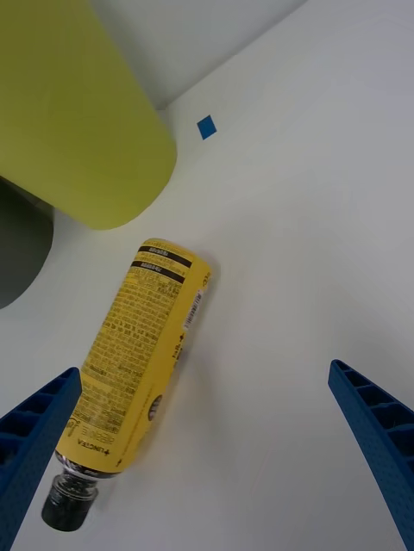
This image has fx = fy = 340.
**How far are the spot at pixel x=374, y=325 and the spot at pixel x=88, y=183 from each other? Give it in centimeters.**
Looks like 28.6 cm.

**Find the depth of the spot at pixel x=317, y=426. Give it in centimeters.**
About 20.8 cm.

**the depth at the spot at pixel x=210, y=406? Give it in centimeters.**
I'd say 24.8 cm.

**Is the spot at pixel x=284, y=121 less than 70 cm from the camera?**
yes

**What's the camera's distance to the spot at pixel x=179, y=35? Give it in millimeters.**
It's 421 mm away.

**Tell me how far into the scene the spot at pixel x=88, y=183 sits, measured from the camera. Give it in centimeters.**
Depth: 33.9 cm.

